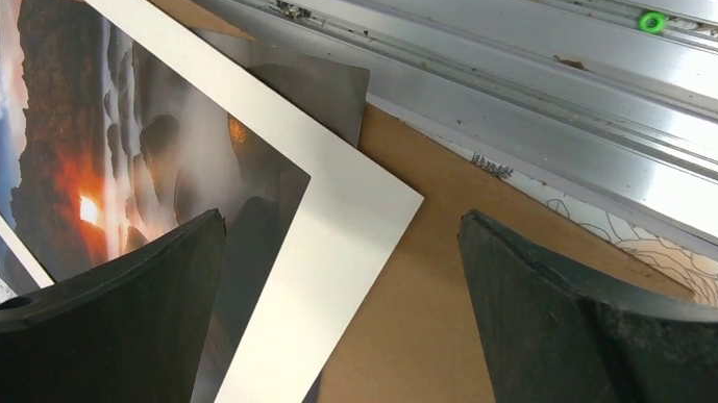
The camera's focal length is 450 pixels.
Prompt: is it lined up with the scuffed pale metal rail within 0.05 m or not
Response: no

